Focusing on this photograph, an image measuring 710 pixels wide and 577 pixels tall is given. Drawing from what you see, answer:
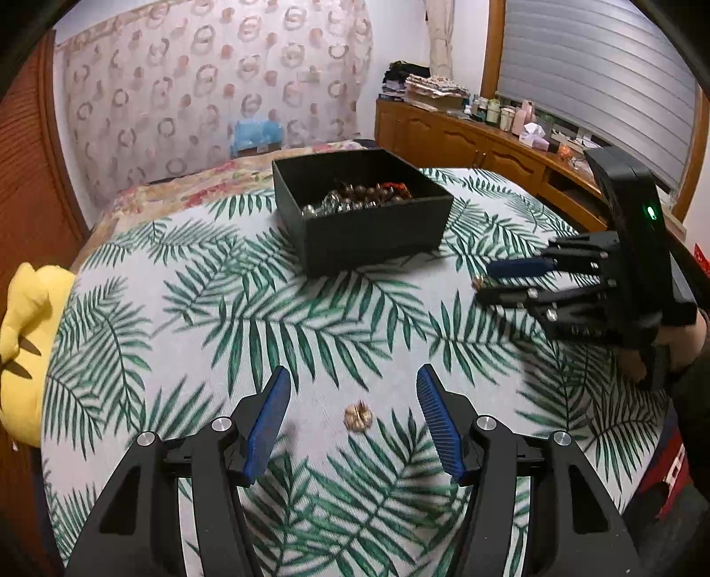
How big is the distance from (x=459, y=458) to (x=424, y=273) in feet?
0.57

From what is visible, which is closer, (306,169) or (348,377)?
(348,377)

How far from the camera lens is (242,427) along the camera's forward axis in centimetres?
7.6

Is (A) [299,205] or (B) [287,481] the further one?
(A) [299,205]

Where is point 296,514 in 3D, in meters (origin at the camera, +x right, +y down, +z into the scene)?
(-0.029, 0.105, 0.103)

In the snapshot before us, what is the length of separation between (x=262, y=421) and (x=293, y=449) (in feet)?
0.20

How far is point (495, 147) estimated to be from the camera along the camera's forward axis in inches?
43.68

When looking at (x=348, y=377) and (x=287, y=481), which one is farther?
(x=348, y=377)

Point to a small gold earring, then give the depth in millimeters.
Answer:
[357, 416], 140 millimeters

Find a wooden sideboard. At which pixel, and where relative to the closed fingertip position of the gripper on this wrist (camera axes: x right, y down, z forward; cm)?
[487, 150], offset (70.7, -84.1, 103.1)

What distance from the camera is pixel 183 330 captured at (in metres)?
0.17

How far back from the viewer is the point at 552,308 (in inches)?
5.72

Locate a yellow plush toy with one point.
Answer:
[26,337]

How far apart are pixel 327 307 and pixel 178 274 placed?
0.469ft

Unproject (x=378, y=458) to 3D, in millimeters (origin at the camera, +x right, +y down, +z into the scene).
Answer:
(12, 82, 127)

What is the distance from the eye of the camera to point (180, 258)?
22.2 cm

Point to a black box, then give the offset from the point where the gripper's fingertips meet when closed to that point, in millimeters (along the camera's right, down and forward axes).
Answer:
[377, 242], offset (18, -81, 78)

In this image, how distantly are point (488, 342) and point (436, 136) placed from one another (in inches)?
67.26

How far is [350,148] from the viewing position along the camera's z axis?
1280 millimetres

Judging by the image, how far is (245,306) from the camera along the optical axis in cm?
18.9

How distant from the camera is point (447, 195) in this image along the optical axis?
20.9 cm
